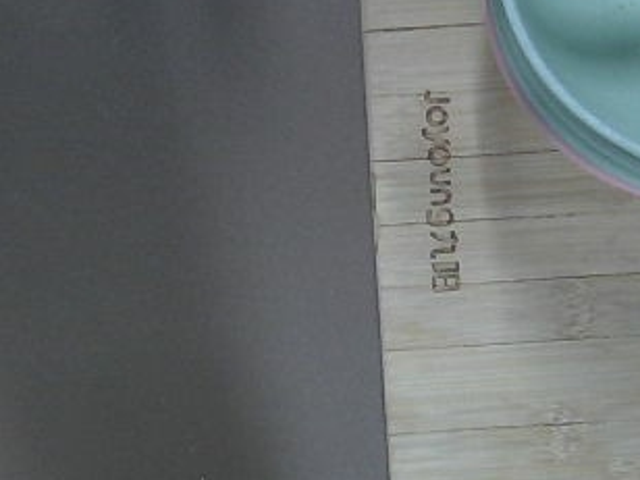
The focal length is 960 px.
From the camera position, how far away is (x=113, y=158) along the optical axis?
35.8 centimetres

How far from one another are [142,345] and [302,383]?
0.201ft

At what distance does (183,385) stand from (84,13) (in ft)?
0.461

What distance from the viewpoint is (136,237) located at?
1.177 feet

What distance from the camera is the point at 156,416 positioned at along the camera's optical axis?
362 mm

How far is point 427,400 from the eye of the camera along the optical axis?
0.344m

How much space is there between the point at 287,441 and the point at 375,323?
0.056 m

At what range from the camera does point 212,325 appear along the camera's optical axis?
359 millimetres

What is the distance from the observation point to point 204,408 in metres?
0.361

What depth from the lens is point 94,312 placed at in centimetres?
36.1

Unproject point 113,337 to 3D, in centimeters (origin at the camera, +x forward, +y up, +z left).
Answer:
(36.1, -3.7, 7.7)

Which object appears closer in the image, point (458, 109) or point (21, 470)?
point (458, 109)

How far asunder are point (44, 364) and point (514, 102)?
197 millimetres

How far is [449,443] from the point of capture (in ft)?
1.130

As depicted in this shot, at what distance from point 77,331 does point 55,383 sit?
22 mm

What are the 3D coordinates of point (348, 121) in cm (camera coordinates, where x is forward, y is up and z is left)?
(35.2, 4.3, -1.0)

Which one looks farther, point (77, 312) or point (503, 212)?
point (77, 312)

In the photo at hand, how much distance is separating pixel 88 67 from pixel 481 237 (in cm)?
15.5

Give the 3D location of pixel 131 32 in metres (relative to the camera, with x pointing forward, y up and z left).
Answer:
(0.355, 0.075, 0.068)

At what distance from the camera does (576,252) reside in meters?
0.338
